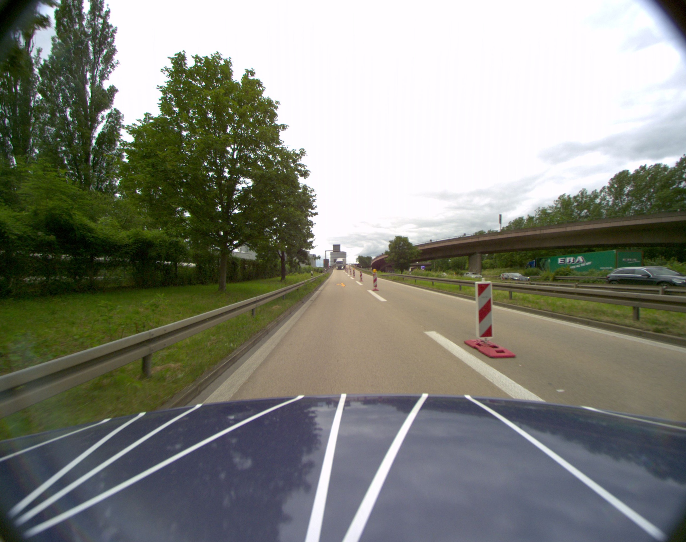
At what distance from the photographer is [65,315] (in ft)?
21.4

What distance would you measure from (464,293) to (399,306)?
4.63 metres

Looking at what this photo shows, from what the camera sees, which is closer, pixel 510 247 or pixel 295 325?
pixel 295 325

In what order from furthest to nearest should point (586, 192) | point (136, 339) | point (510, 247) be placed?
1. point (586, 192)
2. point (510, 247)
3. point (136, 339)

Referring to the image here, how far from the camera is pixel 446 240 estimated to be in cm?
5034

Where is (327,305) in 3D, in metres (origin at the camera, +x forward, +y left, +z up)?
(11.63, 0.80, -1.54)

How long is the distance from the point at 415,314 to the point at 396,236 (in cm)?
3820

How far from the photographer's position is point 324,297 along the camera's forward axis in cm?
1477

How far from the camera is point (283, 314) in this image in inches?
335

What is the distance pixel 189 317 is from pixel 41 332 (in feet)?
9.50

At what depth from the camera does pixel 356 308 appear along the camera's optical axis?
35.4 ft

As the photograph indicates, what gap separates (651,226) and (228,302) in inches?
2156

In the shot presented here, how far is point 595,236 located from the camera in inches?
1504

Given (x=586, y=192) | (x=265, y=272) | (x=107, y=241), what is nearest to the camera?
(x=107, y=241)

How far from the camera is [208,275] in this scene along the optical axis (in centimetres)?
1850

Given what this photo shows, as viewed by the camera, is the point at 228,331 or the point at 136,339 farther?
the point at 228,331

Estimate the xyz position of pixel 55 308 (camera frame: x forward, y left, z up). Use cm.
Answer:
(712, 855, -102)

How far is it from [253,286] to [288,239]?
880 cm

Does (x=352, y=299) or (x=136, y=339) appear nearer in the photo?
(x=136, y=339)

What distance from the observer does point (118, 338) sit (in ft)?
17.9

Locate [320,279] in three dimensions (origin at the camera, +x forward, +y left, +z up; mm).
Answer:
(25713, 2582, -658)

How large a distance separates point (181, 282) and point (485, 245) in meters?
51.0

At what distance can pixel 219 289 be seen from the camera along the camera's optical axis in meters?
15.5
